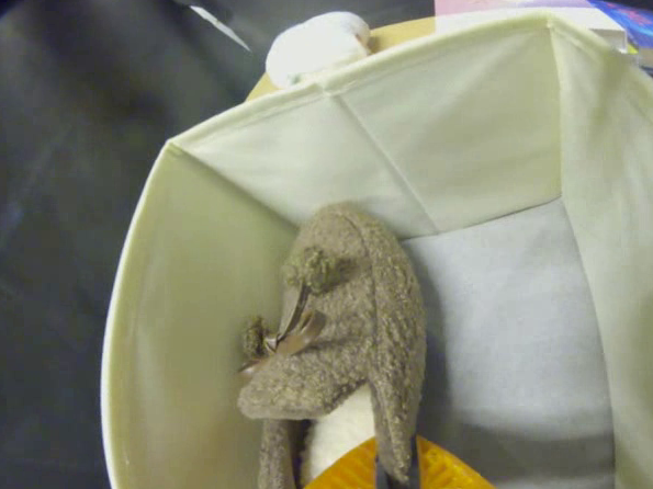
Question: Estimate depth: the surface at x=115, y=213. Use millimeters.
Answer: 535

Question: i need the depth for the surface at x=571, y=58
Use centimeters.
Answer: 9.1

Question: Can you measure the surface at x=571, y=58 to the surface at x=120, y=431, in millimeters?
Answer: 233

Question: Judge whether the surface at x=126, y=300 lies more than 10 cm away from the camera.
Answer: yes

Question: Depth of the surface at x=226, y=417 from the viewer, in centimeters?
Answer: 15.3

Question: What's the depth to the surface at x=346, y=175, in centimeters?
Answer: 18.0

